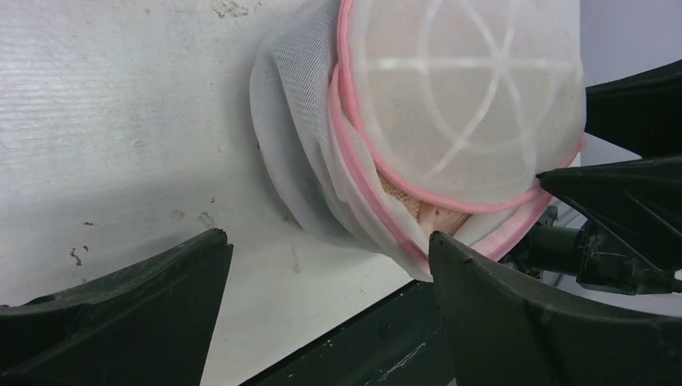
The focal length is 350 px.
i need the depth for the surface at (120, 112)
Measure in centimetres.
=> 16.9 cm or so.
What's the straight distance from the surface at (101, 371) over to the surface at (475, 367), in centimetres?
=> My estimate is 9.1 cm.
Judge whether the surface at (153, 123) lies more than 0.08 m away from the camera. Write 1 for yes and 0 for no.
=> 1
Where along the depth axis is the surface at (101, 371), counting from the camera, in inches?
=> The surface at (101, 371) sits about 2.8 in away.
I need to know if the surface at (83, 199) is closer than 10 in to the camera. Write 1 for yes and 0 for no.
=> 1
